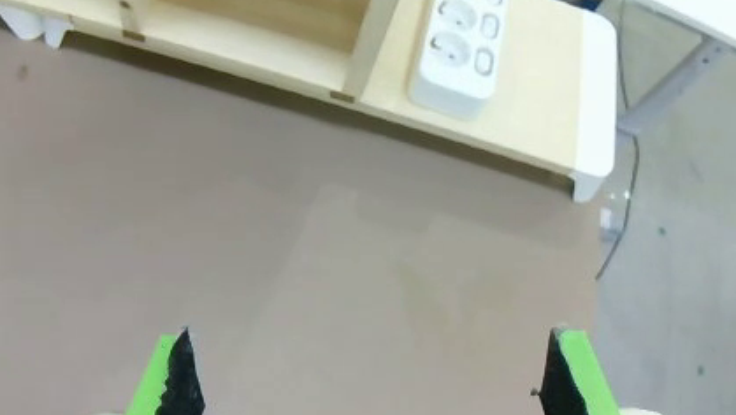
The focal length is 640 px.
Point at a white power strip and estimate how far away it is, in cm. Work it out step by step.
Pixel: (461, 30)
Endpoints: (429, 19), (503, 36)
Size in pixels = sqrt((503 - 429)^2 + (36 - 19)^2) = 76 px
Actual size: about 7.0 cm
Distance from the camera = focal length * actual size / size in pixels = 640 * 7.0 / 76 = 58.9 cm
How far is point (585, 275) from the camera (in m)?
0.581
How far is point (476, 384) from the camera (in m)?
0.522
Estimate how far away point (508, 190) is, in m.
0.600
